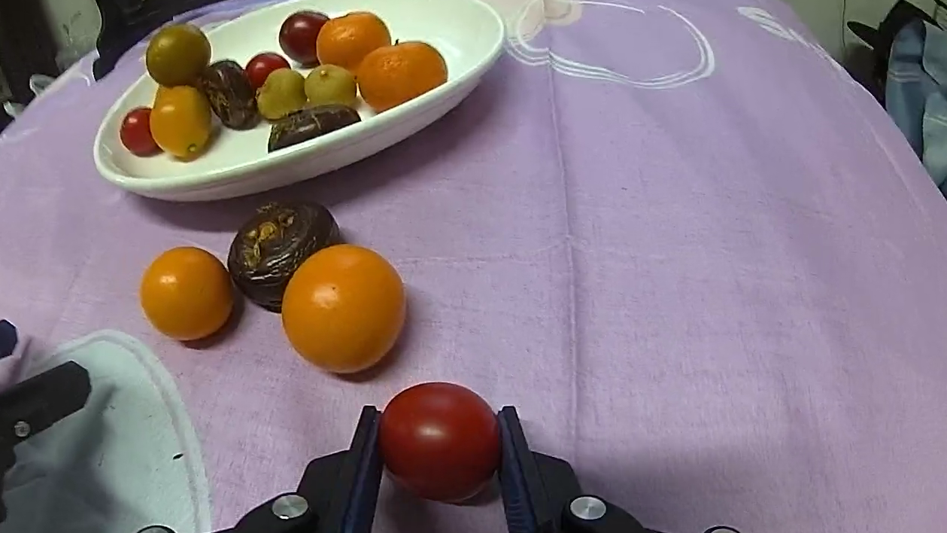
If the smaller orange fruit at (186,293) were slid straight toward the big orange fruit at (343,308), would it move right or left across the image? Right.
If the camera pans steadily, which direction, left or right, keeps the dark brown wrinkled fruit at (279,251) in view the longest? Left.
Along the camera's left-right direction, which way would the small red tomato at (441,451) have to move to get farther from the smaller orange fruit at (186,293): right or left? Right.
If this photo were turned upside down, would the dark brown wrinkled fruit at (279,251) show up to the right or left of the small red tomato at (441,451)? Right.
Which side of the purple cloth at (702,280) would you tap to send it away from the middle of the picture, left or right? Left.
